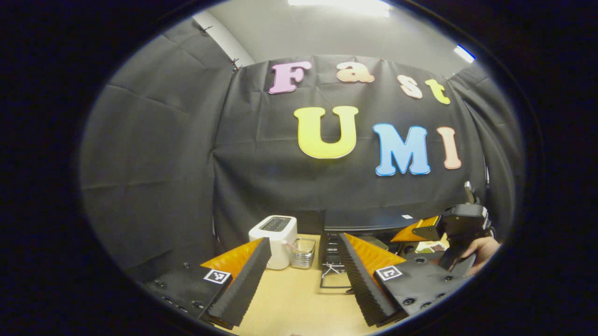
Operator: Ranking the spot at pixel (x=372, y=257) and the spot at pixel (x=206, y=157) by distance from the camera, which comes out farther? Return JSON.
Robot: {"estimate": "spot at pixel (x=206, y=157)"}
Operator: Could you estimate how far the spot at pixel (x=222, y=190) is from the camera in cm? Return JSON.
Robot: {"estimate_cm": 78.2}
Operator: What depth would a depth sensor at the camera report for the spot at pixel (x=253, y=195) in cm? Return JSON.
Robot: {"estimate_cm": 79.1}
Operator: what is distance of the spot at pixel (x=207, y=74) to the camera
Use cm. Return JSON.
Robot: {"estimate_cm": 66.6}
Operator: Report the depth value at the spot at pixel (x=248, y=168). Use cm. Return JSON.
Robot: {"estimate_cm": 79.6}
